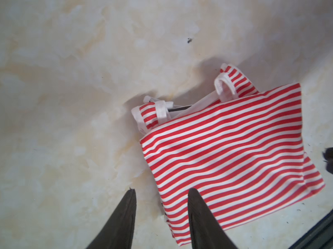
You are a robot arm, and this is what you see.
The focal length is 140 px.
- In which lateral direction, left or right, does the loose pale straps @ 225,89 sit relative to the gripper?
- right
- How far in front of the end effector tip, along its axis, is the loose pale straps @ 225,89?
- around 14 centimeters
